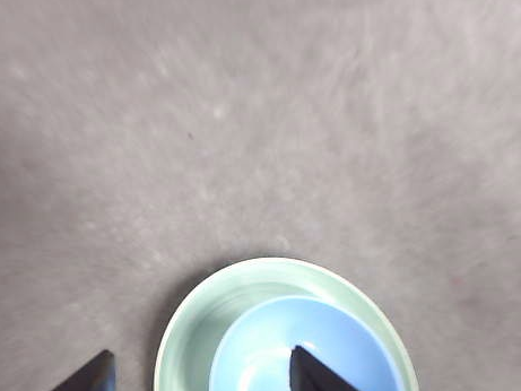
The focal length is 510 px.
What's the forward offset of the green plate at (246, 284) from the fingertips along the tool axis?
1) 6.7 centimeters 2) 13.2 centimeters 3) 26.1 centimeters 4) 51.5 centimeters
3
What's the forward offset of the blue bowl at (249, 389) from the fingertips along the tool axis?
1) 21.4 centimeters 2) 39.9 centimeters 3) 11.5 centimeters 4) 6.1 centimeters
1
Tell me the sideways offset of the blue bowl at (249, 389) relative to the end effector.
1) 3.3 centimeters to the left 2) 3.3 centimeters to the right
2
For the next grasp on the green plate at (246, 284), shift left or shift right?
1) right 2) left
1
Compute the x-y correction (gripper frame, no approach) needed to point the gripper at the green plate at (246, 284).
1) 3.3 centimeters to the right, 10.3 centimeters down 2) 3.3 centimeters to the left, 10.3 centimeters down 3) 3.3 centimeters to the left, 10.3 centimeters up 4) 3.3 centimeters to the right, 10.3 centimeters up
1
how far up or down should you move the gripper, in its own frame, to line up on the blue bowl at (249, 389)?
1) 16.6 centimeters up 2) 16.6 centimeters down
2
